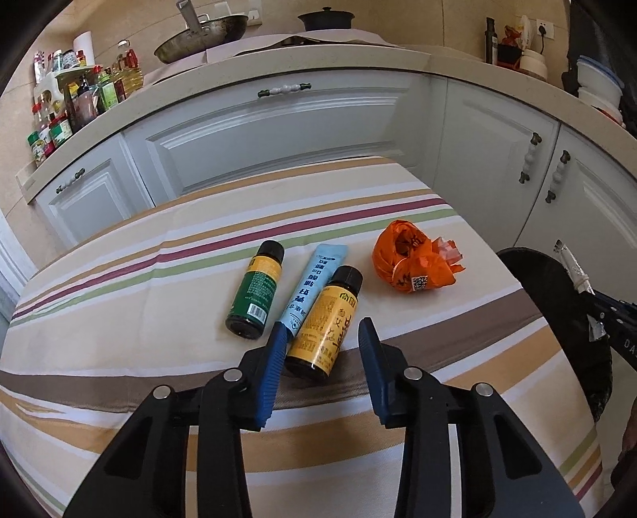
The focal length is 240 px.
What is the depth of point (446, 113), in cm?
50.6
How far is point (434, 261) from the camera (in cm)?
13.7
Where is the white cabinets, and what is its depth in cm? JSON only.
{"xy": [278, 131], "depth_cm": 51.4}
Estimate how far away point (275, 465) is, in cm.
9.1
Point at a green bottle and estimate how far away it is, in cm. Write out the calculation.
Location: (255, 290)
Edges: (241, 283), (275, 294)
Apparent size = sqrt((275 - 241)^2 + (294 - 283)^2) = 36 px
Physical size ≈ 2.2 cm
Distance = focal length * physical size / apparent size = 240 * 2.2 / 36 = 14.7 cm
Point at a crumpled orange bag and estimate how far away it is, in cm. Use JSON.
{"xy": [414, 258], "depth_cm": 13.7}
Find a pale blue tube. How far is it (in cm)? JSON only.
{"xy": [314, 287], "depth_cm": 14.9}
